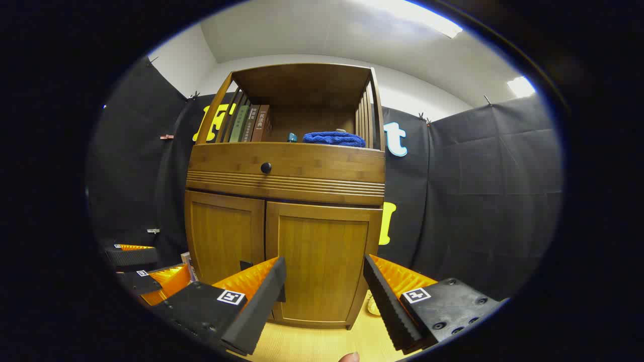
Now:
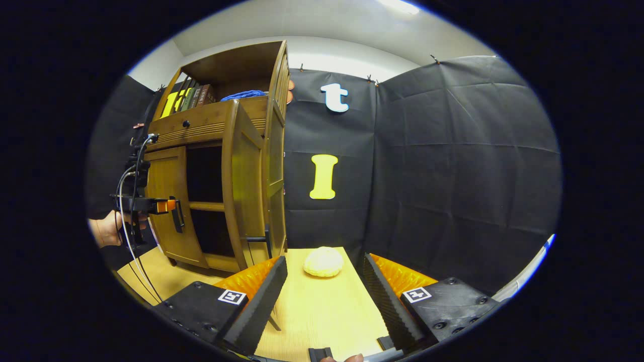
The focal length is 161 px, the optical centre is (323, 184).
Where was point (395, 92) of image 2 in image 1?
[448, 135]
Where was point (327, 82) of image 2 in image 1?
[386, 119]
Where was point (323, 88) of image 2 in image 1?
[385, 128]
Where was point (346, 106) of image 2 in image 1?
[405, 150]
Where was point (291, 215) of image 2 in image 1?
hidden
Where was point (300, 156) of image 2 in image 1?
hidden
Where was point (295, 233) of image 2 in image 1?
hidden
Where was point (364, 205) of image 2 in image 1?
[412, 248]
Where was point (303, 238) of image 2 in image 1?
hidden
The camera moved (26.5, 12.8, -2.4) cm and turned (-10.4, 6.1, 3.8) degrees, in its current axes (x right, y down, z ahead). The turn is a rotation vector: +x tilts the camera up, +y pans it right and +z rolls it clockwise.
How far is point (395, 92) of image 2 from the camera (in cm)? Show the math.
In image 1: (448, 135)
Lens distortion: too large to triangulate
Depth ≈ 85.0 cm
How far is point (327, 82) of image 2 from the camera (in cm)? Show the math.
In image 1: (386, 119)
Lens distortion: too large to triangulate
Depth ≈ 94.3 cm
